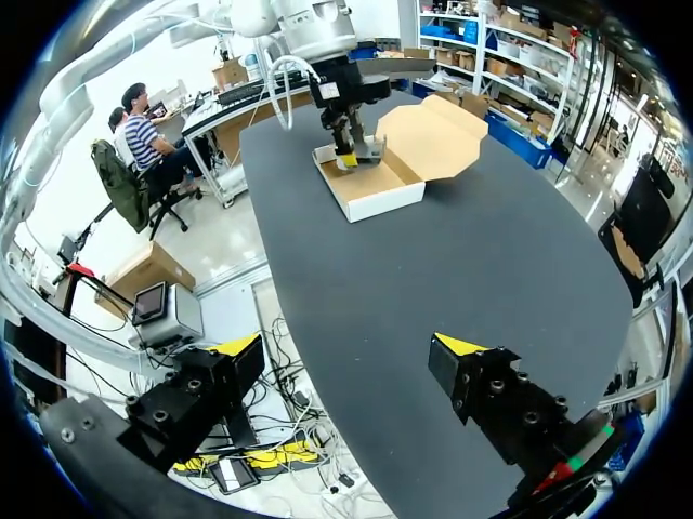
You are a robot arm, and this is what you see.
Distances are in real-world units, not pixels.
> how far point (510, 97) from point (210, 231)
Tell me briefly.
Around 405.2 centimeters.
> Which is closer to the camera if you compare point (210, 231) and point (305, 295)? Tell me briefly.
point (305, 295)
> Let me know the depth of point (491, 342). Tell me briefly.
The depth is 24.1 centimeters.
> Depth comparison between point (174, 136) and point (287, 190): which is farther? Tell me briefly.
Point (174, 136), it's more distant.
> I need the actual distance from point (287, 190) to point (265, 331), not the on-screen one. Tell me briefly.
Roughly 80.4 centimeters.
> How much is the distance from point (174, 136) to point (491, 342)? Tell me briefly.
~311.1 centimeters
> Could you figure out which of point (265, 331) and point (510, 97) is farther away? Tell me briefly.
I think point (510, 97).
